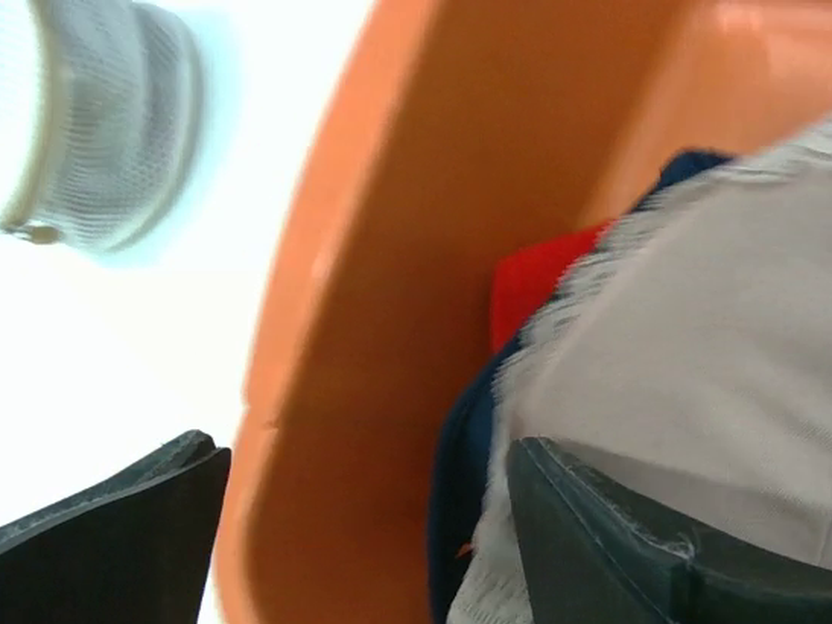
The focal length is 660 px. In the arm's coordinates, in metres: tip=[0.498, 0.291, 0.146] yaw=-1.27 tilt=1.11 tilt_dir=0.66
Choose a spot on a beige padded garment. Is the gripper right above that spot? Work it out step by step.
Beige padded garment: pixel (788, 350)
Spot straight below the gripper: (483, 445)
Gap right in the picture: about 0.082 m
Gap up in the picture: about 0.018 m
Picture right, in the arm's axes = (cos(yaw), sin(yaw)) = (cos(-1.27), sin(-1.27)) = (0.296, -0.955)
Picture up, in the arm's axes = (-sin(yaw), cos(yaw)) = (0.955, 0.296)
Move = gap right * picture right + gap up * picture up = 0.082 * (0.296, -0.955) + 0.018 * (0.955, 0.296) = (0.041, -0.073) m
New position = tip + move = (0.498, 0.291) + (0.041, -0.073) = (0.539, 0.218) m
Length of the move = sqrt(0.041^2 + (-0.073)^2) = 0.084 m
Lined up (within 0.02 m)? 0.084 >= 0.02, so no
